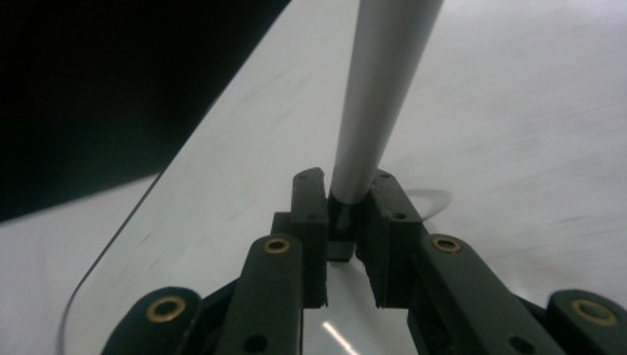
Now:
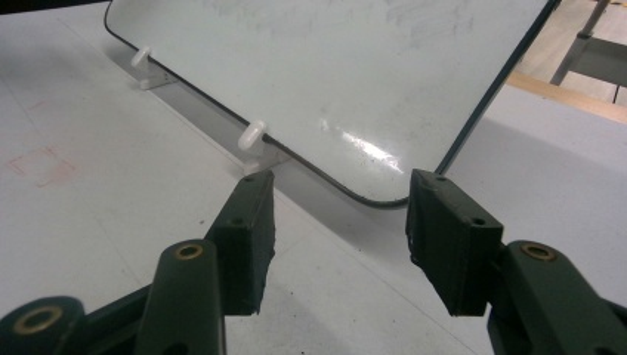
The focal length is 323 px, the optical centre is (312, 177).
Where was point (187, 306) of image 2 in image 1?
on the gripper
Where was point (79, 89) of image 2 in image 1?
out of view
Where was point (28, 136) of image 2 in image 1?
out of view
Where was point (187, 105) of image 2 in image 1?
out of view
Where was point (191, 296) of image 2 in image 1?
on the gripper
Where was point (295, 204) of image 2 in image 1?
out of view
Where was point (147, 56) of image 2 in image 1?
out of view
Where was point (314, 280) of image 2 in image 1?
out of view
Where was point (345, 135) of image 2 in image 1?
out of view
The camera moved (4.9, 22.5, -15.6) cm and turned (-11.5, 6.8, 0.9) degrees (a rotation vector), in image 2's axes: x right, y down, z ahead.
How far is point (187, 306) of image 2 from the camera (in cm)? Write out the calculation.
In image 1: it moves with the camera, so can't triangulate
Depth by eye ≈ 5.4 cm
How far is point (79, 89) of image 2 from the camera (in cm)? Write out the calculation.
In image 1: out of view, so can't triangulate
Depth by eye ≈ 30.6 cm
